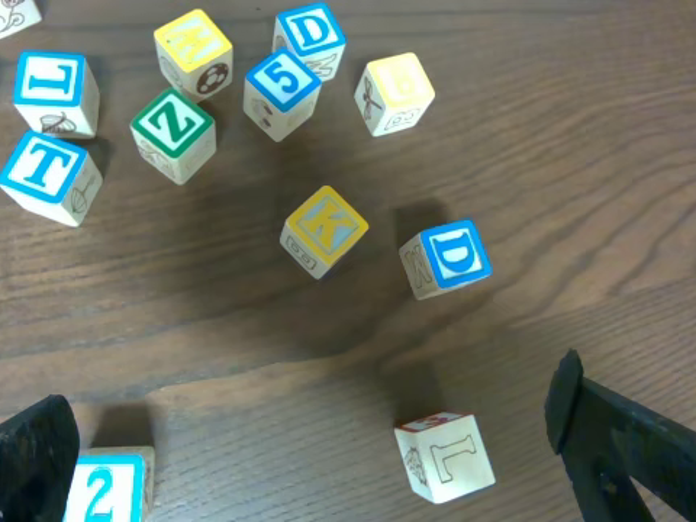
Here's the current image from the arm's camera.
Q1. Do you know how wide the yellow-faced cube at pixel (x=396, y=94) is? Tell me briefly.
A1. About 40 millimeters.

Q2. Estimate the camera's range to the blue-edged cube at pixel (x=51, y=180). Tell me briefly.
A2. About 210 millimeters.

